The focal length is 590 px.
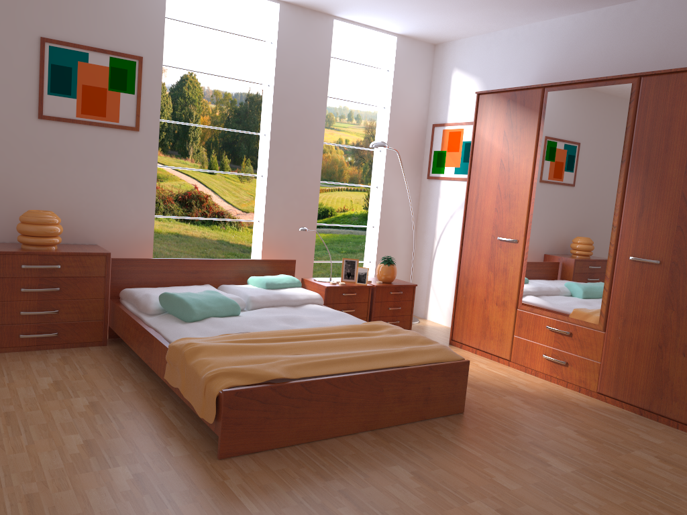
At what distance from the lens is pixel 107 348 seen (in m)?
3.87

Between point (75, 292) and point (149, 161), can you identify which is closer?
point (75, 292)

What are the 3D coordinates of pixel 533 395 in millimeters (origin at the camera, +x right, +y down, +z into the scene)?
(1172, 853, 3680)

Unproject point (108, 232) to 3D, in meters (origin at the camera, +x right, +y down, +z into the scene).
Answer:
(-1.67, -0.18, 4.22)

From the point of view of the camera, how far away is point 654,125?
343 centimetres

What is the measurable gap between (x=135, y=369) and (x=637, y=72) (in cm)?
375

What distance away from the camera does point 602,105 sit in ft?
12.1

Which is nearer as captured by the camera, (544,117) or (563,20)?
(544,117)

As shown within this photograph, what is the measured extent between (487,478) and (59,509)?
1649 mm

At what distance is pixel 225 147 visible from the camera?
6.76 metres

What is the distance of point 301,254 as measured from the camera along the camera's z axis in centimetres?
513

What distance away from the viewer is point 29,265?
3585 mm

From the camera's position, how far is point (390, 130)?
5.47 m

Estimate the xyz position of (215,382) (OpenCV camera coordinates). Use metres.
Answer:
(-0.55, 0.53, 2.53)

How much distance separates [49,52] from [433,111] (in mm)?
3283

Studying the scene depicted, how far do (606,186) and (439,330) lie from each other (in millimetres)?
2064

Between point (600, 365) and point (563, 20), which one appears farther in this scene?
point (563, 20)

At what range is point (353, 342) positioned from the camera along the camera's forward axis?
324 centimetres

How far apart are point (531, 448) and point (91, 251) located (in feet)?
9.37

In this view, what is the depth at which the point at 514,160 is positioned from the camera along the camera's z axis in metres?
4.26

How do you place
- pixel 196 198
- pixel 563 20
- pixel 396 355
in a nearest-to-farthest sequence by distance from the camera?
1. pixel 396 355
2. pixel 563 20
3. pixel 196 198

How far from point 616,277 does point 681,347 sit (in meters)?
0.54

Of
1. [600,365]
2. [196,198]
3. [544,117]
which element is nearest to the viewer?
[600,365]
